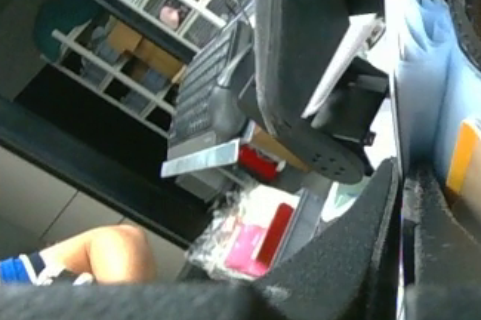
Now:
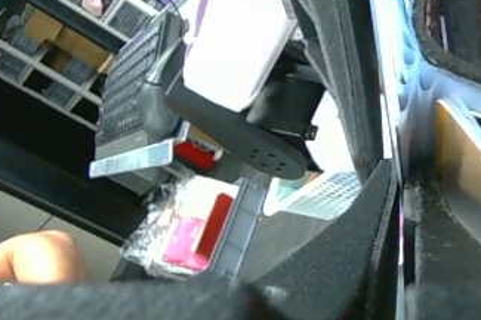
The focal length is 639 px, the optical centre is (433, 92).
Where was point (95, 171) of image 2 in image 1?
[166, 171]
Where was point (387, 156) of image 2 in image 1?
moved
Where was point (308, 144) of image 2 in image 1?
[366, 149]
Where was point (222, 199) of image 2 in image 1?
[283, 209]
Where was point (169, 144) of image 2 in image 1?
[235, 144]
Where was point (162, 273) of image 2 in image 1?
[223, 278]
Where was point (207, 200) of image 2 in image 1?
[269, 209]
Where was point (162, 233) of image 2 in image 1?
[225, 239]
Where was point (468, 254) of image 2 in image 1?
on the gripper
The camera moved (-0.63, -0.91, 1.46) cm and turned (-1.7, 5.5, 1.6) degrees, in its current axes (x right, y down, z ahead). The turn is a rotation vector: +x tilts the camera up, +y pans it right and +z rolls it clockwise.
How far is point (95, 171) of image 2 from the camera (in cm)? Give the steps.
Same point in image 1: (166, 171)
Lens distortion: small
Without the rotation = (166, 171) rotated by (1.7, -5.5, -1.6) degrees = (94, 164)
Shift in y = 164 - 171 = -7 px, too small to triangulate
Depth ≈ 85.7 cm
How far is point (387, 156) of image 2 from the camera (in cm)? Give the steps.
Same point in image 1: it moved, so can't triangulate
Depth ≈ 14.6 cm
